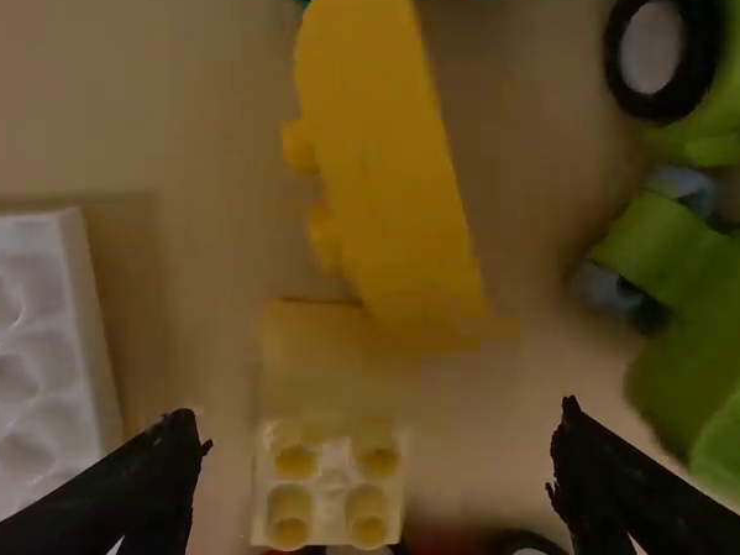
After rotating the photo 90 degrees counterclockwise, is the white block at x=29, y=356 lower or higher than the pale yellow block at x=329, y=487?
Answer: lower
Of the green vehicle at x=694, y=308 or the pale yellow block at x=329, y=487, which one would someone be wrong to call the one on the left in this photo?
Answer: the green vehicle
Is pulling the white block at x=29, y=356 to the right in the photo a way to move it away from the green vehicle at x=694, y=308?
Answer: no
